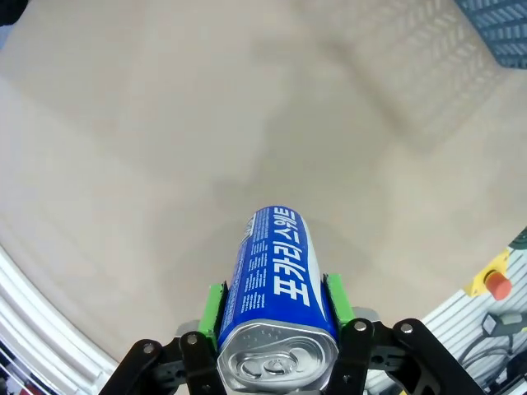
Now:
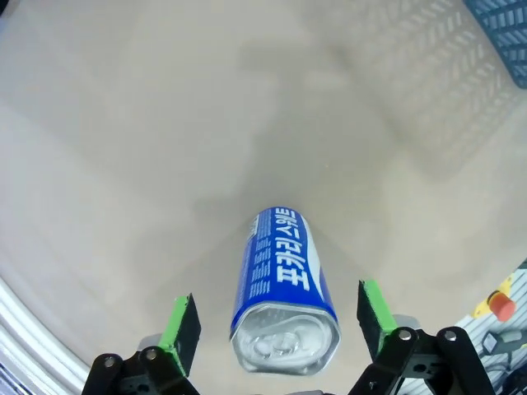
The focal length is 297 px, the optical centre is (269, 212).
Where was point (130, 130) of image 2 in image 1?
[135, 115]
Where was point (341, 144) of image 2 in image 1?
[328, 121]
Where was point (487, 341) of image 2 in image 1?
[486, 323]
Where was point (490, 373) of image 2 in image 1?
[491, 357]
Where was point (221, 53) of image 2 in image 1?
[216, 42]
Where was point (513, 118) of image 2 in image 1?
[496, 95]
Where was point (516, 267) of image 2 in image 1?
[508, 242]
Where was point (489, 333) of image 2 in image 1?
[489, 315]
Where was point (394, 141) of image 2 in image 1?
[378, 118]
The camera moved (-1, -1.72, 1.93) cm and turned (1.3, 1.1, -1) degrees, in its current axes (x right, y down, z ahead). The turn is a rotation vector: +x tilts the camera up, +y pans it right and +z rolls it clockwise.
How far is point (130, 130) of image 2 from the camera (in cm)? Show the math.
Match in image 1: (135, 115)
Lens distortion: too large to triangulate
Depth ≈ 22.1 cm
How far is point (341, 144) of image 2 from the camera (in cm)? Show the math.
Match in image 1: (328, 121)
Lens distortion: small
With the camera's turn undone = (328, 121) rotated by (-1.3, -1.1, 1) degrees = (323, 130)
Disparity in x = 323 - 341 = -18 px
Pixels from centre = 323 - 269 = 54 px
Depth = (focal length * move right - pixels from centre * move ahead) / disparity = (297 * (-1) - 54 * 1.93) / (-18) = (-297 - 104.22) / (-18) = -401.22 / (-18) = 22.3 cm
